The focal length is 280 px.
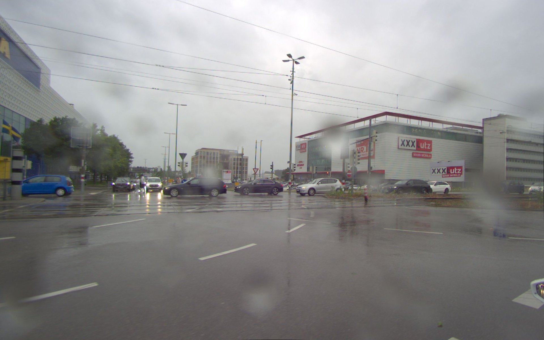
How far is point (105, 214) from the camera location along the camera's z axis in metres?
8.98

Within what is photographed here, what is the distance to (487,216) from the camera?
564 inches

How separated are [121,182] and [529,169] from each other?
34948 millimetres

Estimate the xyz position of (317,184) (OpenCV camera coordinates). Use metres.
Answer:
(3.64, 0.96, 23.39)

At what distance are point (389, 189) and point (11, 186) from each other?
25385 millimetres

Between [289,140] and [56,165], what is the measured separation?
122 ft

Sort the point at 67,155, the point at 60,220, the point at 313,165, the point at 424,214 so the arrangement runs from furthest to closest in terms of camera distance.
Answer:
the point at 67,155
the point at 313,165
the point at 424,214
the point at 60,220

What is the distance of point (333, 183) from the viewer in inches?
947

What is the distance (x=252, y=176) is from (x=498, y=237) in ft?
88.8

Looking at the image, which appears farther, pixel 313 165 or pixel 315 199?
pixel 313 165

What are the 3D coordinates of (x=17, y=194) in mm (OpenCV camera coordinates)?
(-13095, 1116, 14227)

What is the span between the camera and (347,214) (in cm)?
2155

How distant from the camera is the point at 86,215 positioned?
8.90 m

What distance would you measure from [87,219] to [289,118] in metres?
24.4

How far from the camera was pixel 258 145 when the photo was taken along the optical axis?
37003mm

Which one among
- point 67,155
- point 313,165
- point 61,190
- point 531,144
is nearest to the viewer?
point 531,144

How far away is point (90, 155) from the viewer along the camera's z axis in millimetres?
45647

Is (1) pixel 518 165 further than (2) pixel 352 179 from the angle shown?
No

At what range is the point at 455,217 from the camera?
1513cm

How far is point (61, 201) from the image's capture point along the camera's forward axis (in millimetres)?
19487

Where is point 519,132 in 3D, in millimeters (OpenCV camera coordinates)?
(12020, -1865, 13644)

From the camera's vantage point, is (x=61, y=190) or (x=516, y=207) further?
(x=61, y=190)

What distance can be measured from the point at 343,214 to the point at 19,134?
51.3 meters
